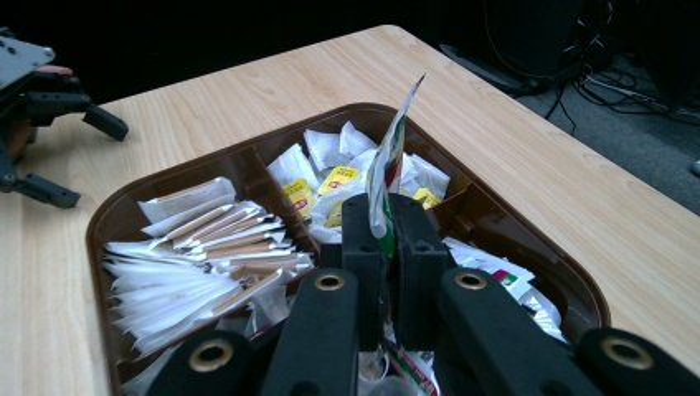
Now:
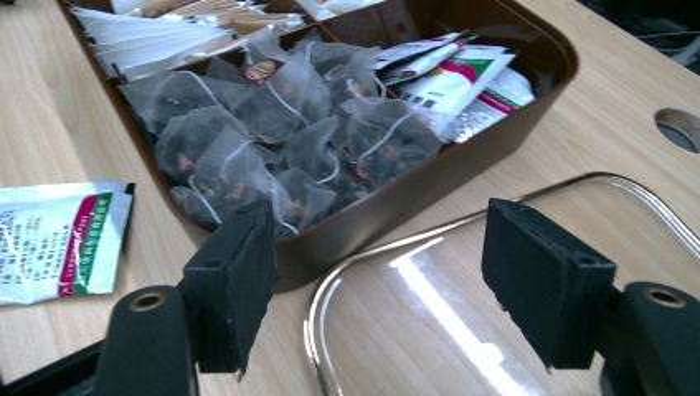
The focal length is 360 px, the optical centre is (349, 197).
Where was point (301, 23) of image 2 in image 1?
[310, 266]
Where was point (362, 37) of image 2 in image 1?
hidden
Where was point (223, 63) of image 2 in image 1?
[230, 321]
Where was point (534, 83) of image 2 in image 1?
[562, 310]
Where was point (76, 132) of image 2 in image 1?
[99, 362]
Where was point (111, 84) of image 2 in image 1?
[116, 369]
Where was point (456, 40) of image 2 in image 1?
hidden
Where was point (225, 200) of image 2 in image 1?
out of view
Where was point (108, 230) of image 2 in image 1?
out of view
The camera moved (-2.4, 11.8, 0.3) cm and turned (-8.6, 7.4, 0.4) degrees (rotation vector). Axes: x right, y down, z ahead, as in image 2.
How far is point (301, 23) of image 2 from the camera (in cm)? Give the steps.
Match in image 1: (310, 266)
Lens distortion: small
Corrected for the turn = (310, 266) rotated by (8.6, -7.4, -0.4) degrees = (263, 212)
Shift in y = 212 - 23 = 189 px
Pixels from centre = 212 - 197 = 15 px
Depth = (focal length * move down - pixels from centre * move ahead) / shift = (360 * 11.8 - 15 * 0.3) / 189 = (4248 - 4.5) / 189 = 4243.5 / 189 = 22.5 cm
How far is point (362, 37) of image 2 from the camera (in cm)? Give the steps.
Match in image 1: hidden, so can't triangulate
Estimated depth ≈ 25.8 cm
